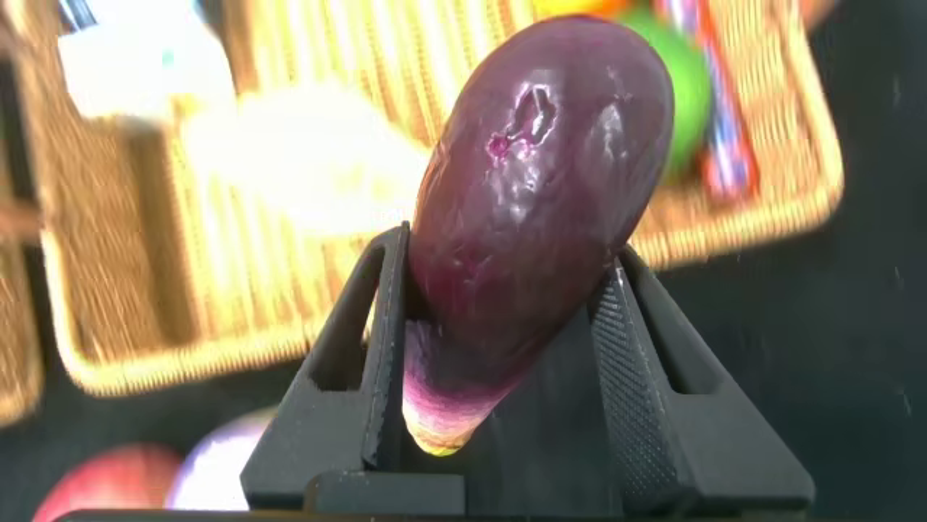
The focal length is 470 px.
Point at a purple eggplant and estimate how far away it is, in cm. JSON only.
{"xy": [529, 203], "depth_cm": 8.5}
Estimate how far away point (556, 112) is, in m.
0.082
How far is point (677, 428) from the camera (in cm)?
7.4
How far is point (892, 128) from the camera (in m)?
0.279
